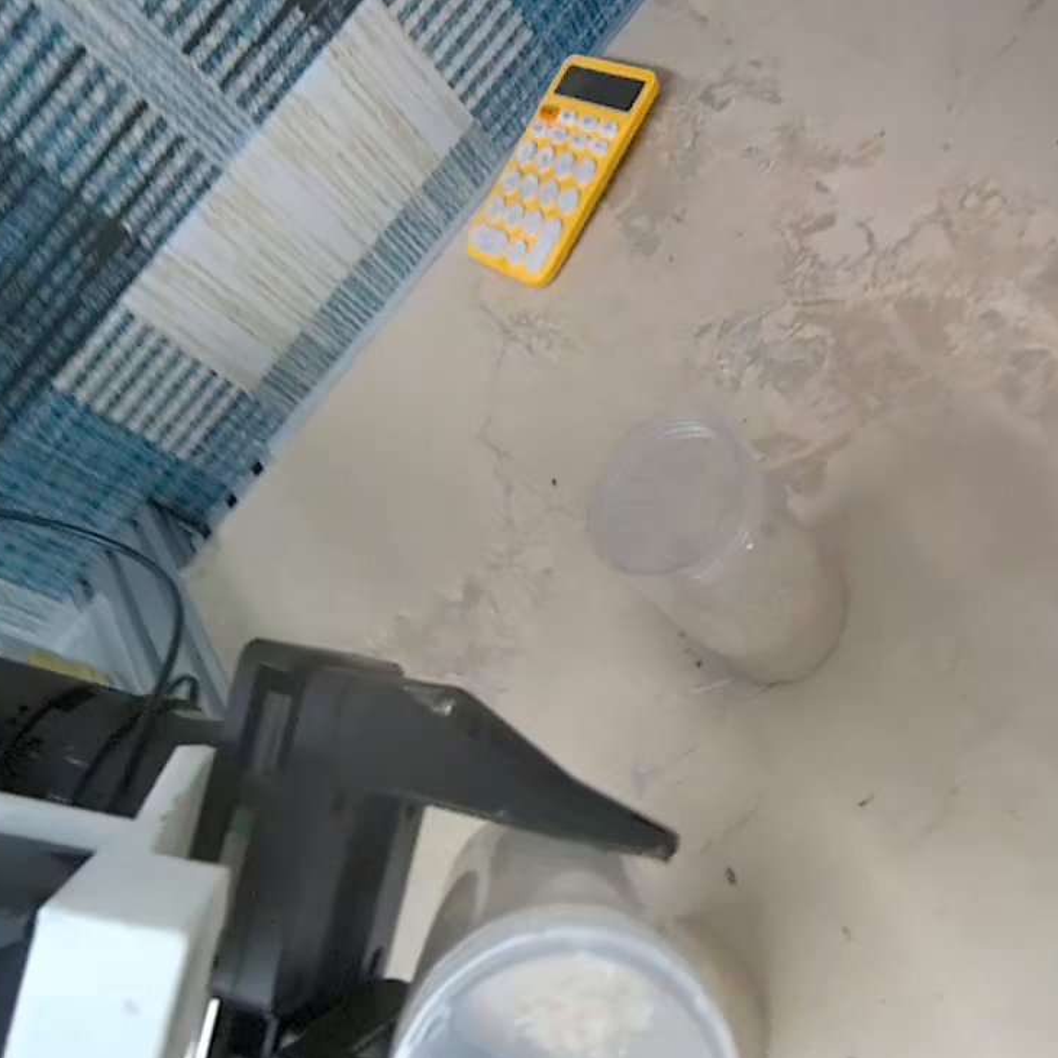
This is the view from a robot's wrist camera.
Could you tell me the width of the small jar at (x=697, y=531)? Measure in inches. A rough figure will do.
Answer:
2
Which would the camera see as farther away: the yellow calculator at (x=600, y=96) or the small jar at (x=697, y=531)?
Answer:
yellow calculator
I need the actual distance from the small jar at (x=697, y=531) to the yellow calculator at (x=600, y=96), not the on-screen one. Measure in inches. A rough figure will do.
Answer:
15
